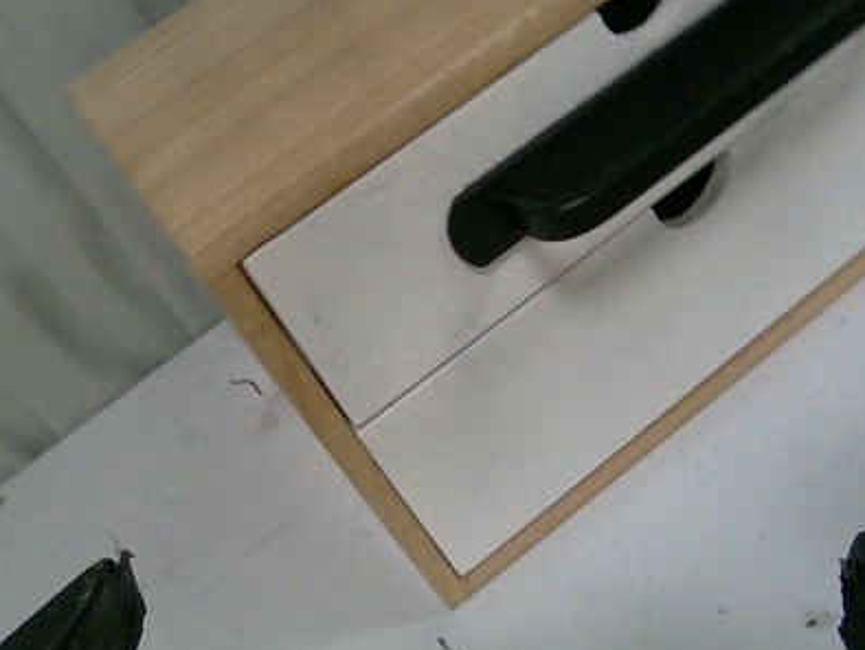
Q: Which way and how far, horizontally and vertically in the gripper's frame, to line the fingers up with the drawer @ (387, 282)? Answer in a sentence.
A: Move 7mm to the left and 52mm down.
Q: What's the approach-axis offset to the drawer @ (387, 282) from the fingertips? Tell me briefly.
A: Around 183mm to go.
